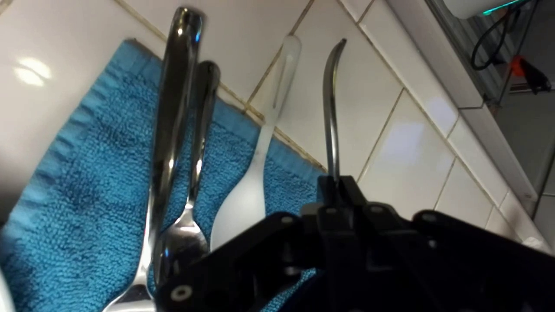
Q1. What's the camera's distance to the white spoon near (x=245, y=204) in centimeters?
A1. 19.2 cm

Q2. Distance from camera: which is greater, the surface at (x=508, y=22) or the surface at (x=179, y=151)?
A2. The surface at (x=508, y=22)

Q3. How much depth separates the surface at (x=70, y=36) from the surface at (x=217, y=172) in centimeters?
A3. 4.1 cm

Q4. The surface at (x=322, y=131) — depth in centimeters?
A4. 22.6 cm

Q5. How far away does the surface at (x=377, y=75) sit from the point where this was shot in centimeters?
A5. 25.0 cm

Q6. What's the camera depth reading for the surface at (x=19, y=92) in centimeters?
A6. 13.4 cm

